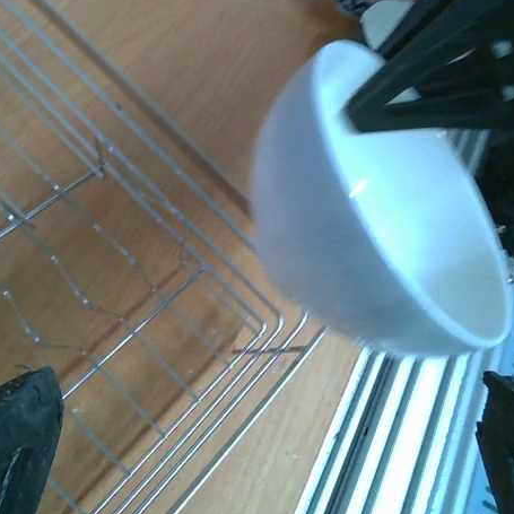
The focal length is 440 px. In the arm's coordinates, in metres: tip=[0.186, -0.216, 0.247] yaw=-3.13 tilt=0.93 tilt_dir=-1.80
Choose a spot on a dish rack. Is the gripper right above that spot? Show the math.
Dish rack: at (78, 243)
Spot straight below the gripper: (164, 431)
Error right in the image ~ -0.078 m
Error up in the image ~ 0.128 m
Image right, in the arm's axes = (cos(yaw), sin(yaw)) = (cos(-3.13), sin(-3.13)) = (-1.000, -0.012)
Image up, in the arm's axes = (-sin(yaw), cos(yaw)) = (0.012, -1.000)
Move = error right * image right + error up * image up = -0.078 * (-1.000, -0.012) + 0.128 * (0.012, -1.000) = (0.080, -0.127) m
Target = tip + move = (0.186, -0.216) + (0.080, -0.127) = (0.266, -0.343) m
Distance to move = sqrt(0.080**2 + (-0.127)**2) = 0.150 m
Lined up (within 0.02 m)? 0.150 >= 0.02, so no
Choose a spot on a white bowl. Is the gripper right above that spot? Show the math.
White bowl: at (376, 237)
Spot straight below the gripper: (164, 431)
Error right in the image ~ 0.024 m
Error up in the image ~ 0.038 m
Image right, in the arm's axes = (cos(yaw), sin(yaw)) = (cos(-3.13), sin(-3.13)) = (-1.000, -0.012)
Image up, in the arm's axes = (-sin(yaw), cos(yaw)) = (0.012, -1.000)
Move = error right * image right + error up * image up = 0.024 * (-1.000, -0.012) + 0.038 * (0.012, -1.000) = (-0.024, -0.038) m
Target = tip + move = (0.186, -0.216) + (-0.024, -0.038) = (0.162, -0.254) m
Distance to move = sqrt((-0.024)**2 + (-0.038)**2) = 0.045 m
Lined up (within 0.02 m)? 0.045 >= 0.02, so no
